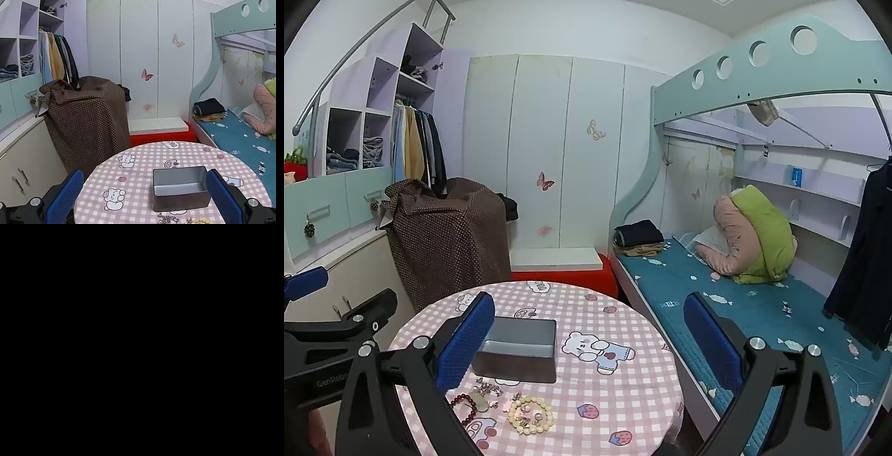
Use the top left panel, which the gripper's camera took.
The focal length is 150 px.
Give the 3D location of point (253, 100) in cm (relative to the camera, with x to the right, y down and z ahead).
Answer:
(157.5, -19.4, 166.1)

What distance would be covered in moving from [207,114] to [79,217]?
1.47 meters

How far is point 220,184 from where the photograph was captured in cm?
7.8

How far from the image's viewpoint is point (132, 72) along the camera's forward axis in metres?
1.58

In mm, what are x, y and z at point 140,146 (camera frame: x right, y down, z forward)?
(8, 140, 612)

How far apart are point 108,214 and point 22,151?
64.3 cm

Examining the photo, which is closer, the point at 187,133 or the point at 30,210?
the point at 30,210

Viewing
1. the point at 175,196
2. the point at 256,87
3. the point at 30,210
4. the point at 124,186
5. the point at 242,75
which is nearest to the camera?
the point at 30,210

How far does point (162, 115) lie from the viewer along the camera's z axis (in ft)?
5.72

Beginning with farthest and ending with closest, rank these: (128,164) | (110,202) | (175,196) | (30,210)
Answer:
(128,164) → (110,202) → (175,196) → (30,210)

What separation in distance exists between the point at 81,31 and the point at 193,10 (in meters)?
1.22

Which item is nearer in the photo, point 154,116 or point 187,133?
point 187,133

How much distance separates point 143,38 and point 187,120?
106.8 cm

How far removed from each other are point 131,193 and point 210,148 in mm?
366

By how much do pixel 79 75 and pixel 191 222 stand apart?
1572 millimetres

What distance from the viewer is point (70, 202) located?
0.258 feet

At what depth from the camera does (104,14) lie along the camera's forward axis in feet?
4.45

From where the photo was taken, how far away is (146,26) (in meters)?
1.42

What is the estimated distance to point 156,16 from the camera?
1.38 m

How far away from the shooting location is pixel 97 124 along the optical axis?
0.91 metres

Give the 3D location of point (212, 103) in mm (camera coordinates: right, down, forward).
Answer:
(795, -104, 1483)

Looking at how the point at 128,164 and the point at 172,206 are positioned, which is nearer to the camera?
the point at 172,206

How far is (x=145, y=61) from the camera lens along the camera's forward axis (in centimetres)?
154.5
